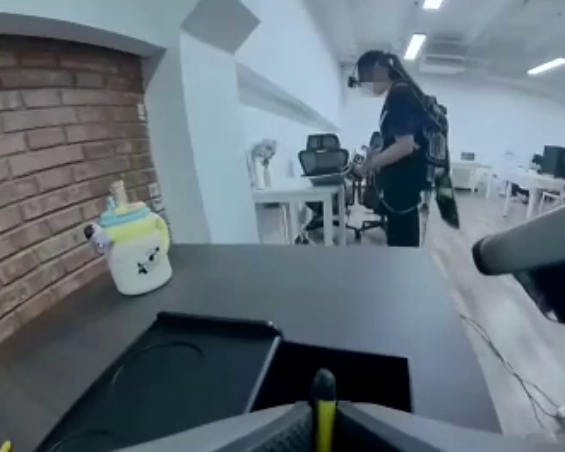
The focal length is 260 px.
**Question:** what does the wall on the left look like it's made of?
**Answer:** brick, or a brick-look finish

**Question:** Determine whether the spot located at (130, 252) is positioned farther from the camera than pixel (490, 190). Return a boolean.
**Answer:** False

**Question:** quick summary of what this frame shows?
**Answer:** A gripper's view of a dark tabletop with a black tray and a white drink bottle on it, with a person wearing a headset and backpack standing in a bright office behind.

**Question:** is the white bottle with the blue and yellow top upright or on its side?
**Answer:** upright

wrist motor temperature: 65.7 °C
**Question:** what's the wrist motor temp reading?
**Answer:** 65.7 °C

